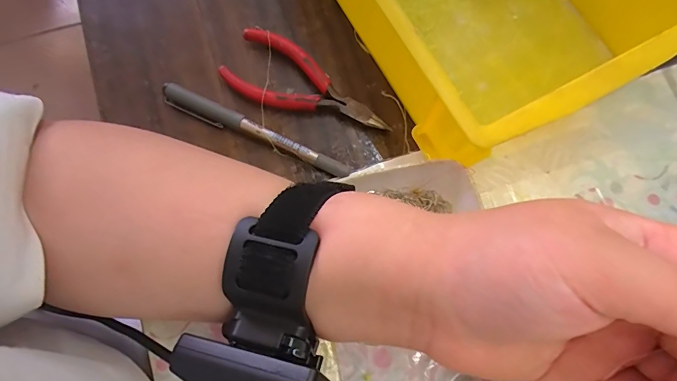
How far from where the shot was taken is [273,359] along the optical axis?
16.0 cm

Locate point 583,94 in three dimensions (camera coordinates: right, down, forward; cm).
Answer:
(12.7, -5.0, 20.9)

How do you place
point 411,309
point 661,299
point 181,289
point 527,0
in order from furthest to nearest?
1. point 527,0
2. point 181,289
3. point 411,309
4. point 661,299

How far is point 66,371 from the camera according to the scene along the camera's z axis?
0.570ft

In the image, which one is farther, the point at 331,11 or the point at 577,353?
the point at 331,11

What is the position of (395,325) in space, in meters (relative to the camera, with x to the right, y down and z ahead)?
(0.022, 0.053, 0.159)

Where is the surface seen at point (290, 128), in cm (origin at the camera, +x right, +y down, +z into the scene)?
(-3.3, -4.3, 28.0)

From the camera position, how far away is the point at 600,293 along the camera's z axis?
4.57 inches

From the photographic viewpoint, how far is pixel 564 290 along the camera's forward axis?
0.12m

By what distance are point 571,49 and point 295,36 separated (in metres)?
0.20

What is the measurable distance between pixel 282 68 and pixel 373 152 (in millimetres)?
88

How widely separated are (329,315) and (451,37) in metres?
0.22

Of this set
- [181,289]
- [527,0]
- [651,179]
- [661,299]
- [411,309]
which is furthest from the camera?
[527,0]

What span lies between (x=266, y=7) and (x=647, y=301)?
29.2 centimetres

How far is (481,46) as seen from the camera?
29.1 centimetres

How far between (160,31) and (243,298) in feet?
0.70

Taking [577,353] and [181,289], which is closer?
[577,353]

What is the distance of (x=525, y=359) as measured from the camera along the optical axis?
0.15 m

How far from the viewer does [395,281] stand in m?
0.15

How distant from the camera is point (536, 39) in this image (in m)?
0.29

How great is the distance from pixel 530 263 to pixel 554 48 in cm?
23.4

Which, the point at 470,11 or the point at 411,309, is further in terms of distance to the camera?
the point at 470,11

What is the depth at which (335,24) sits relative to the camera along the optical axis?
30.1cm
